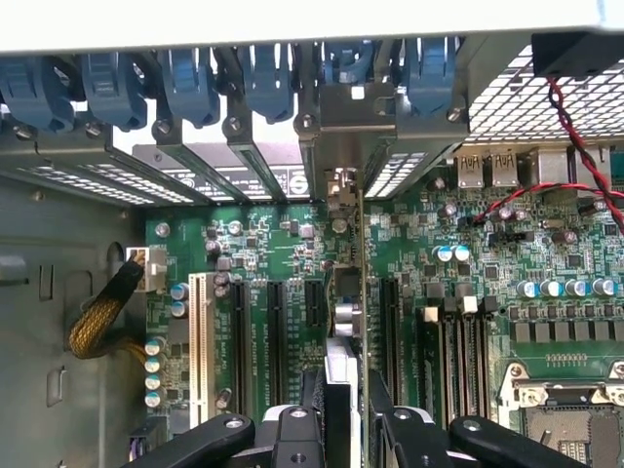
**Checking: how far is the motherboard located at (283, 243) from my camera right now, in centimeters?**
21.7 cm.

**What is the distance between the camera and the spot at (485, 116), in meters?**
0.150 m.

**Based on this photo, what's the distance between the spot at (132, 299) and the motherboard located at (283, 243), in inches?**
3.4 in.

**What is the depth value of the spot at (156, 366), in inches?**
8.1 in.

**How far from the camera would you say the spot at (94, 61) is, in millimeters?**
93 mm.

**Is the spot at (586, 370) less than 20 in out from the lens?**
Yep.

